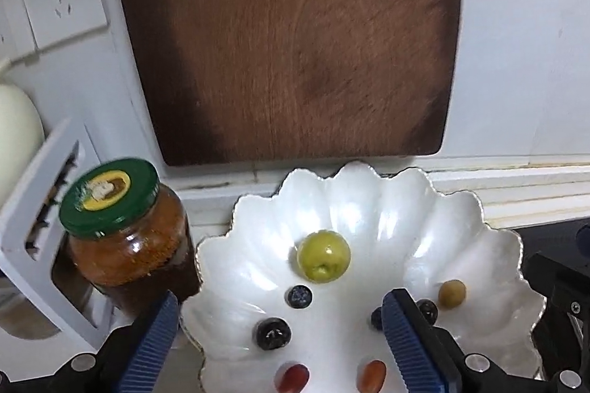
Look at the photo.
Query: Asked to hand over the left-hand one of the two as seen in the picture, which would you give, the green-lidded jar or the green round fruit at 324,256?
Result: the green-lidded jar
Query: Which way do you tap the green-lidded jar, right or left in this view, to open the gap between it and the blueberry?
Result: left
